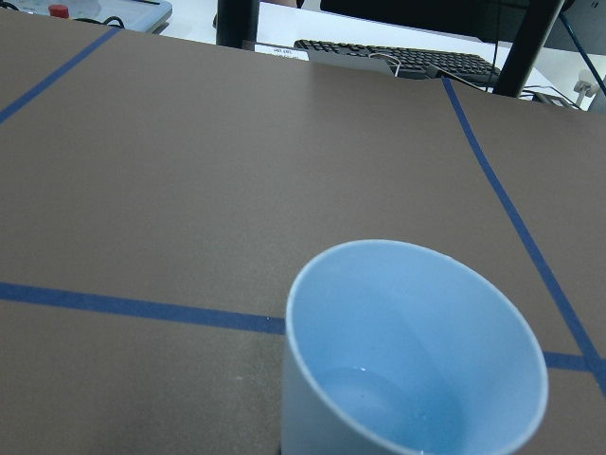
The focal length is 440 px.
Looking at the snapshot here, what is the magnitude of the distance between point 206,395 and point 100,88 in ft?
1.040

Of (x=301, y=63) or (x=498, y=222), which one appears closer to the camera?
(x=498, y=222)

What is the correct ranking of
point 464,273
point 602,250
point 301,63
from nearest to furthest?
1. point 464,273
2. point 602,250
3. point 301,63

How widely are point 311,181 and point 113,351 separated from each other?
0.187 meters

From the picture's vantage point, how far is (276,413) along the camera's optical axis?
188 mm

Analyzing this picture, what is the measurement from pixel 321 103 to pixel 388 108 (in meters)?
0.075

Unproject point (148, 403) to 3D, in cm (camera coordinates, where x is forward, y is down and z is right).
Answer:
(18.3, 7.4, -6.5)

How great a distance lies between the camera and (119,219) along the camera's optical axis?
10.45 inches

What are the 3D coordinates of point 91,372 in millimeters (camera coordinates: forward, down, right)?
(189, 63, -92)

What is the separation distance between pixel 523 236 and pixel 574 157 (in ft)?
0.600

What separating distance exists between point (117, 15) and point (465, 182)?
0.692m

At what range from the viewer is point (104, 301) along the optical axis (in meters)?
0.218

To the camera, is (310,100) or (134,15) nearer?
(310,100)

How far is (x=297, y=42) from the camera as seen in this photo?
863mm

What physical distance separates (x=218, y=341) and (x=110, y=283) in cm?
6.7

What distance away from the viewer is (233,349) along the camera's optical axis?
20.9cm

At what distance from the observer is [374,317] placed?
170 millimetres

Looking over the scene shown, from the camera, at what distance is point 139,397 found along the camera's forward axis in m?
0.184

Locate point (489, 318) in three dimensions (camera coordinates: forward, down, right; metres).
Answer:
(0.147, 0.031, 0.063)

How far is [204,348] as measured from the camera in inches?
8.16

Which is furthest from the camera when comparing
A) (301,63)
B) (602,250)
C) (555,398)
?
(301,63)

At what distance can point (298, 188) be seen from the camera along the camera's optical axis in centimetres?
32.2

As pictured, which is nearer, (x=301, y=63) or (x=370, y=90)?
(x=370, y=90)
